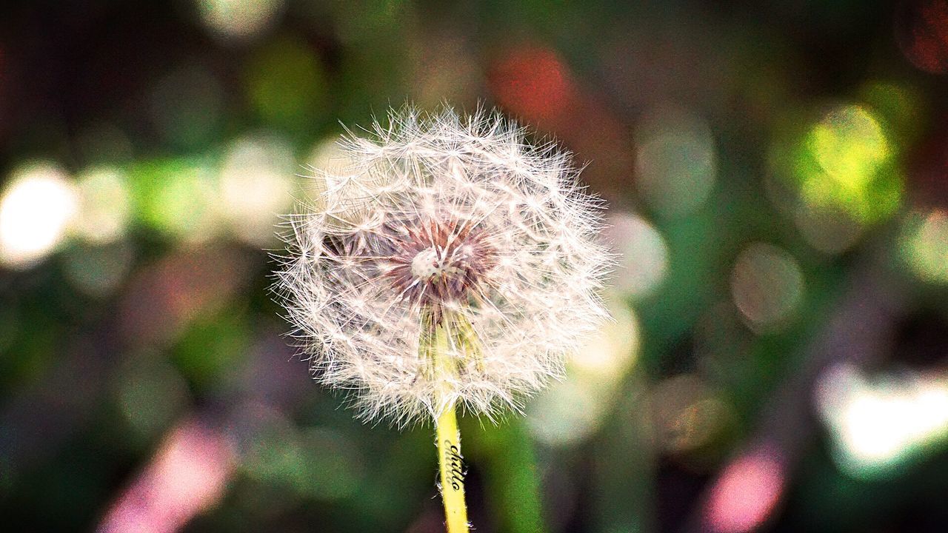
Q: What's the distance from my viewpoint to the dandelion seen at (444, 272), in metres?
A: 0.11 metres
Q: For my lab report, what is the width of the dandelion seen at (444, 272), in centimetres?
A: 5 centimetres
